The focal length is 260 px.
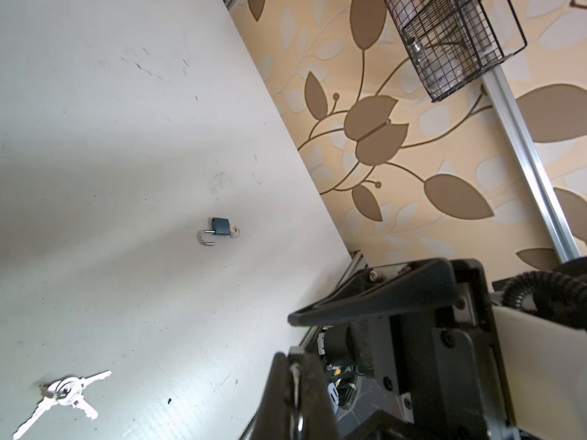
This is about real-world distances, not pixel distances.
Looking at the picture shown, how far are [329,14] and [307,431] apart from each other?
73.3 centimetres

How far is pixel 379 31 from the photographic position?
0.56 m

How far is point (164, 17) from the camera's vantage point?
0.48 meters

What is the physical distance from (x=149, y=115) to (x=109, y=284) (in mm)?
232

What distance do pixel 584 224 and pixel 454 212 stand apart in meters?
0.21

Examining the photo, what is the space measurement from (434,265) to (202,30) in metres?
0.63

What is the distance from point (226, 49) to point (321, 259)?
483 mm

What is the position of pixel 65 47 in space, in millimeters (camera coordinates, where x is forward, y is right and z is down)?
(329, -282, -200)

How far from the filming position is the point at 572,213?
1.618ft

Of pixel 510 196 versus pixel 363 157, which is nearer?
pixel 510 196

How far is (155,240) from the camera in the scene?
328 millimetres

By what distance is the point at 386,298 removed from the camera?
0.393ft

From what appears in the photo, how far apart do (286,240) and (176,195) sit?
0.22 meters

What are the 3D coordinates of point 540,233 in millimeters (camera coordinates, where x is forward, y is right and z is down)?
(529, 513, 27)

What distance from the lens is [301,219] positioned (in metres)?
0.57

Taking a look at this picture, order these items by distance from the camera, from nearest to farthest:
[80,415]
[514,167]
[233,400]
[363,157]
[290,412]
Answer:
[290,412]
[80,415]
[233,400]
[514,167]
[363,157]

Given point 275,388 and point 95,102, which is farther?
point 95,102

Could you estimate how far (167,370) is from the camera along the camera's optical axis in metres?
0.29

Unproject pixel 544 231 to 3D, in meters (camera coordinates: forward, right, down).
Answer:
(0.523, 0.516, 0.022)

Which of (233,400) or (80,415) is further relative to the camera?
(233,400)

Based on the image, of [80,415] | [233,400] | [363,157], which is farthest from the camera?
[363,157]

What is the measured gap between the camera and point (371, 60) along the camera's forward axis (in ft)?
1.93

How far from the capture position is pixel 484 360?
0.12 meters
